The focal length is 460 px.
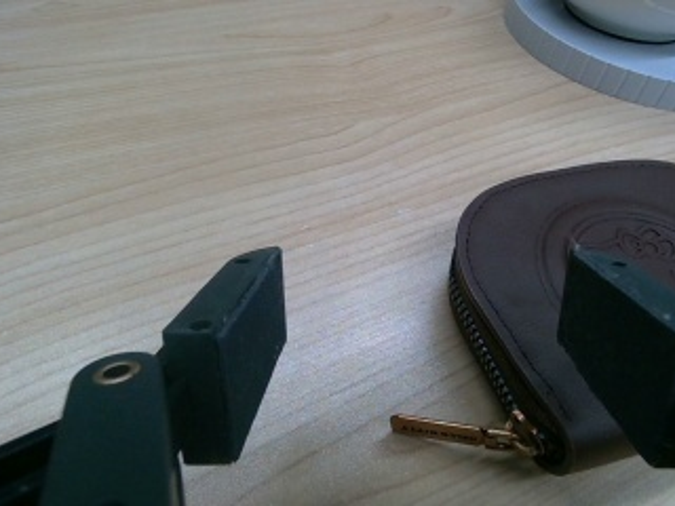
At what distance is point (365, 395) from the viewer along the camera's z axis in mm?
130

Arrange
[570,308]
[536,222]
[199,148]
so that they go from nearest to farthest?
1. [570,308]
2. [536,222]
3. [199,148]

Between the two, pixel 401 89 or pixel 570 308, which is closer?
pixel 570 308

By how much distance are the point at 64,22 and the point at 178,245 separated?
175mm

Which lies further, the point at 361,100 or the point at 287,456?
the point at 361,100

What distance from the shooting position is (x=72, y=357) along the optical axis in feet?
0.451

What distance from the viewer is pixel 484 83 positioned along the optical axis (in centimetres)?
23.2

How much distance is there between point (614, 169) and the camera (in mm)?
153

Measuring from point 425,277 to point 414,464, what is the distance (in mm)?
61

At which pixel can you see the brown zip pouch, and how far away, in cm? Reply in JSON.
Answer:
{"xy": [661, 247], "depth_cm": 13.1}

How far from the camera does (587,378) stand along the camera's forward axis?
0.309ft

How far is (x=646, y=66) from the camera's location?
22.3cm

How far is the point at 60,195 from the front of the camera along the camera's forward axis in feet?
0.581

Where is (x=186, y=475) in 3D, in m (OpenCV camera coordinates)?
(-0.037, 0.055, 0.117)

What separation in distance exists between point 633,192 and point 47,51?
270 millimetres

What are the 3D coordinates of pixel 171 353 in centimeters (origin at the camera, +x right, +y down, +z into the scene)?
(-2.5, 1.5, 7.1)

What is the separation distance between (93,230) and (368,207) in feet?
0.318

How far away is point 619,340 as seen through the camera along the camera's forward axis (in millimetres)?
74
